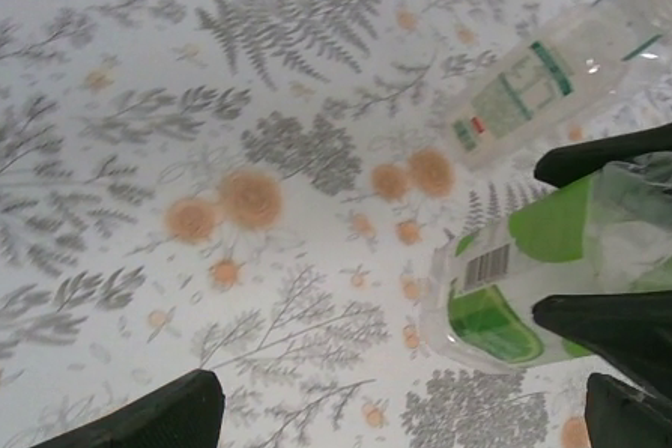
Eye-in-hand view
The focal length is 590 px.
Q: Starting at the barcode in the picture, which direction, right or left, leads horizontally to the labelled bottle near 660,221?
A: Right
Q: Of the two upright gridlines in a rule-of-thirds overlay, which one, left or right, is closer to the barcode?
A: Right
